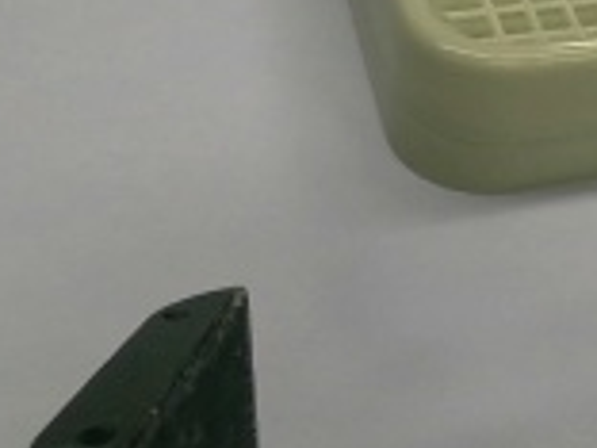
I need the actual distance from pixel <132, 315> to pixel <453, 74>, not the on-screen one. I need it in metres. Tell me briefly.
0.073 m
I need the actual distance from pixel <308, 289> to pixel <40, 315>, not the on-screen one. I need it in metres. Tell me briefly.
0.048 m
I need the actual distance from pixel <239, 28> to pixel <128, 93>, not the on-screen one. I need it in metres. Tell me briefly.
0.032 m
Looking at this photo, what's the depth of pixel <541, 86> in metres? Tell me briefly.
That's 0.152 m.
what depth is pixel <453, 74> at
I need it in metres. Tell me briefly.
It's roughly 0.153 m from the lens.
how much further is pixel <128, 93> than pixel <132, 315> from the cam
I need it in metres. Tell me briefly.
Depth difference is 0.038 m.
Of pixel <239, 28> and pixel <40, 315>, which lies nearer to the camera? Tell me briefly.
pixel <40, 315>
